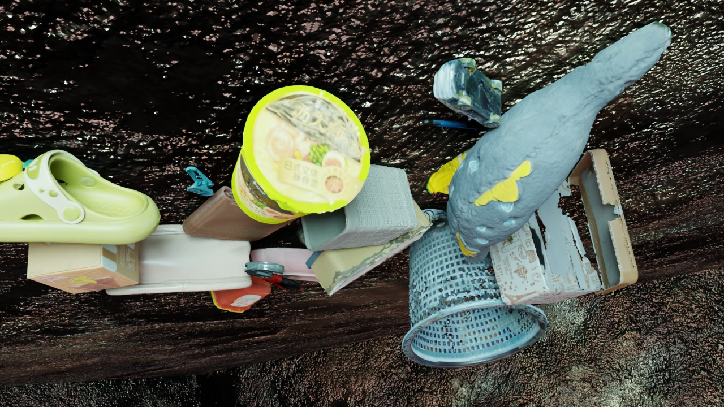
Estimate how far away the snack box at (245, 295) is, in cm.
93.7
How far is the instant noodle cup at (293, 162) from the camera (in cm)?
48.2
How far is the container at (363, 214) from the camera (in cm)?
62.5
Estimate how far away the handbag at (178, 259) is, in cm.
78.5
